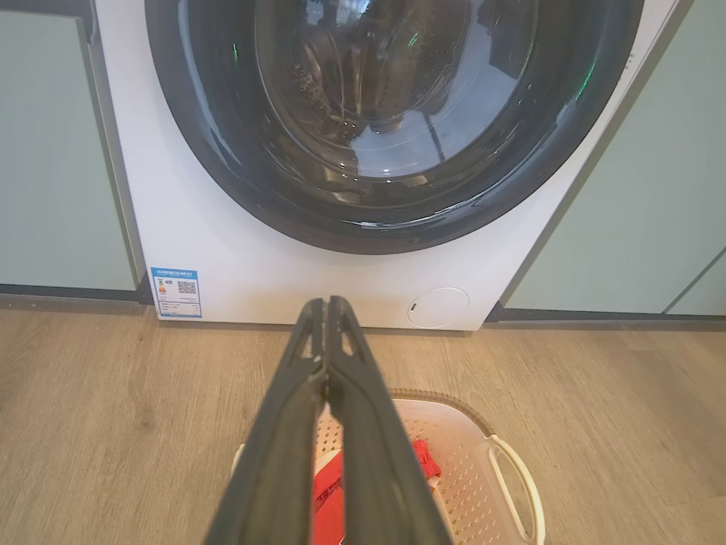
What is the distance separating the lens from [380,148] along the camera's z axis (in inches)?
18.80

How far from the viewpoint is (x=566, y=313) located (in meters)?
0.804

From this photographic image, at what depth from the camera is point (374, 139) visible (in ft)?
1.551

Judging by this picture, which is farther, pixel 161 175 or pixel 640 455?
pixel 640 455

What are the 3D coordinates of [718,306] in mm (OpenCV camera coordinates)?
(830, 79, 896)

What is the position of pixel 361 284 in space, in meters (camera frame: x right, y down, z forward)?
(-0.003, 0.020, 0.619)

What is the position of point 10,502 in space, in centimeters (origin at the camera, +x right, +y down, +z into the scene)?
(-42.1, 27.6, 40.2)

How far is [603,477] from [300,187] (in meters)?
0.651

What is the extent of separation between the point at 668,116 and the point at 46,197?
33.14 inches

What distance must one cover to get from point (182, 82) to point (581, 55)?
41.9 centimetres

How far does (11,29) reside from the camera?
319 mm

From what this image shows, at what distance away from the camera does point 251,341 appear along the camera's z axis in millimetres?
652

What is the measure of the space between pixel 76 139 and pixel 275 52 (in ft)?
0.835

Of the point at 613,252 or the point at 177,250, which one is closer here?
the point at 177,250

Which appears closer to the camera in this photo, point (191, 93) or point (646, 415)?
point (191, 93)

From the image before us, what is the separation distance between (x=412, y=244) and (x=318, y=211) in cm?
13.8

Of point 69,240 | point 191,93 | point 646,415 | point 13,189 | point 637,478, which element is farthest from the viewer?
point 646,415

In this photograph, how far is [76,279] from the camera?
0.539 m

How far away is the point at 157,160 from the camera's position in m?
0.427

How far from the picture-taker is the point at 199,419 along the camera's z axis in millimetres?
531

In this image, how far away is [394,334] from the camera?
738 mm

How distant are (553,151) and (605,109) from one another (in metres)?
0.097

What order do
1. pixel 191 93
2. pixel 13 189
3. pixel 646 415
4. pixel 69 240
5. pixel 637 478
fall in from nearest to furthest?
1. pixel 191 93
2. pixel 13 189
3. pixel 69 240
4. pixel 637 478
5. pixel 646 415
